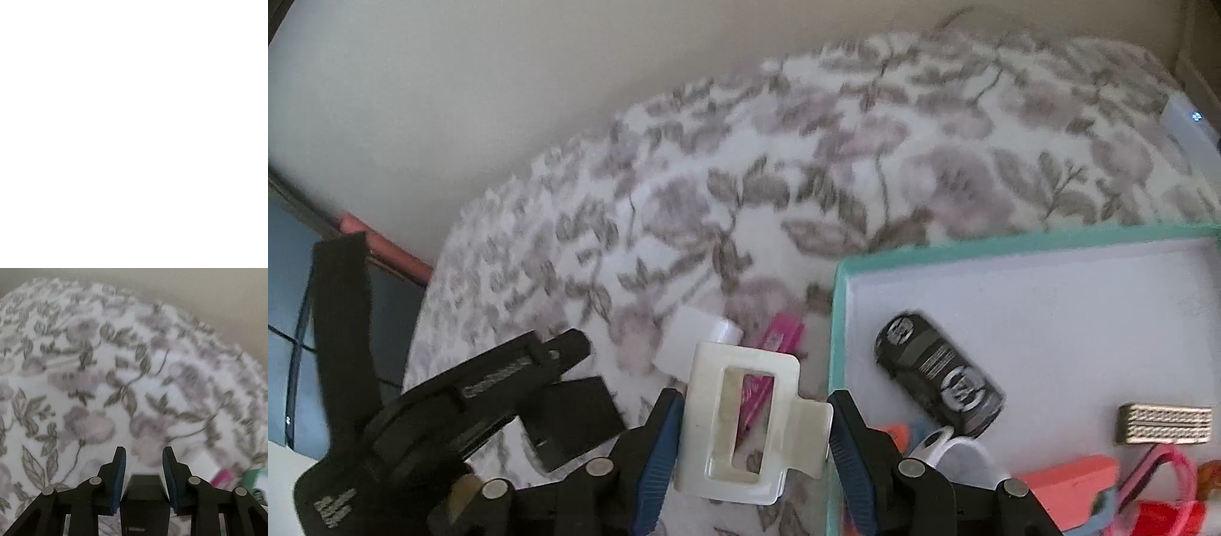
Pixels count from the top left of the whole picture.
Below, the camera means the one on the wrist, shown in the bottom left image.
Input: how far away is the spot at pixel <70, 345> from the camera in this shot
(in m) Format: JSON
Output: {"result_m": 0.239}
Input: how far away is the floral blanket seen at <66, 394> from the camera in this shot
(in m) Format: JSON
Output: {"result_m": 0.199}
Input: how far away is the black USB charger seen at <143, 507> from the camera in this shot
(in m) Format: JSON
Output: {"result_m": 0.078}
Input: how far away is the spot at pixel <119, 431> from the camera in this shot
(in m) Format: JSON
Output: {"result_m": 0.187}
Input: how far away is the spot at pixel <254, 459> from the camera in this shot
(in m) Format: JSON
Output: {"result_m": 0.186}
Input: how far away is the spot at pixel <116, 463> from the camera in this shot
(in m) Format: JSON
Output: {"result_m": 0.095}
